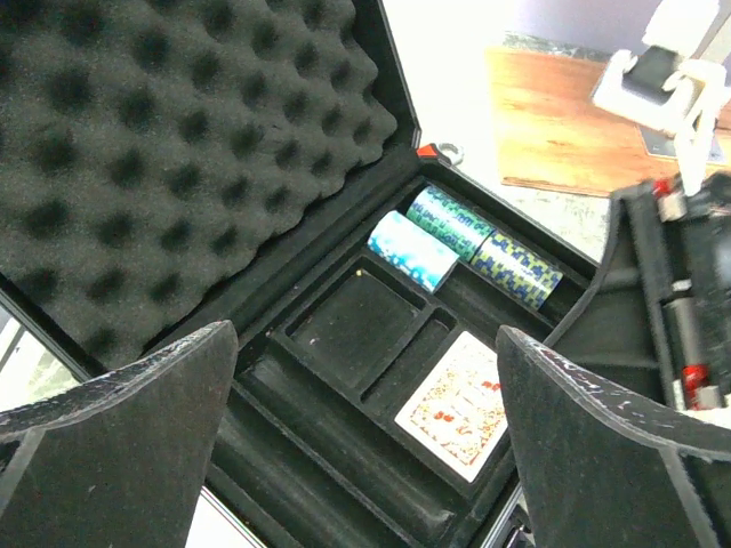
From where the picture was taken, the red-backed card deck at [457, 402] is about 34.6 cm away.
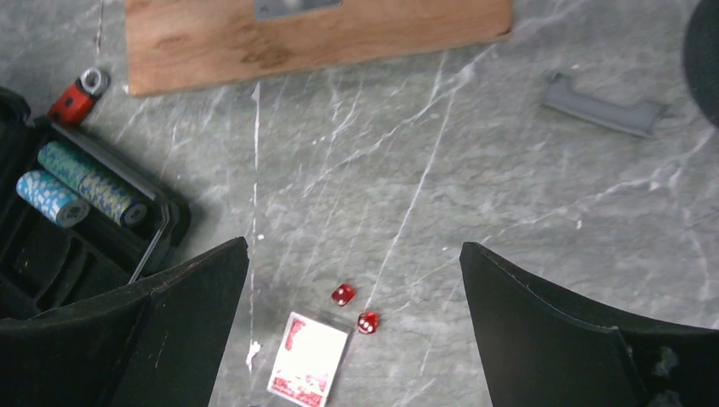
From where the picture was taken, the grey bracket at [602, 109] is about 34.6 cm away.
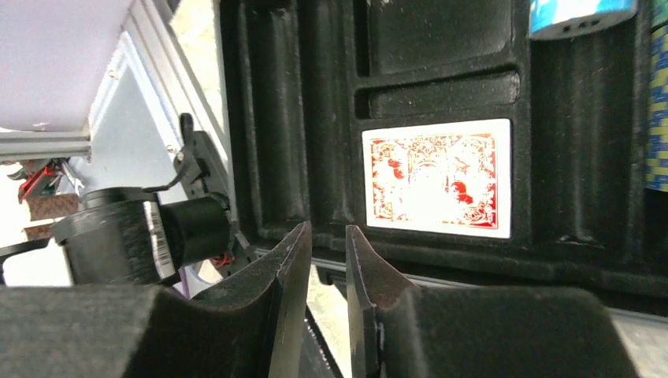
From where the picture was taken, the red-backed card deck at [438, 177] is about 20.2 cm away.
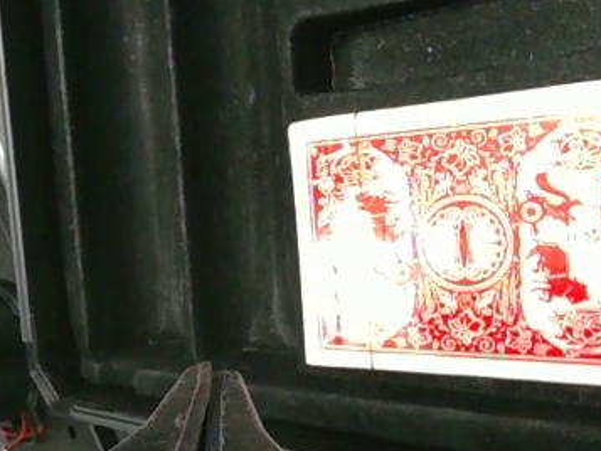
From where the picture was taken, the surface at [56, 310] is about 25.6 cm away.
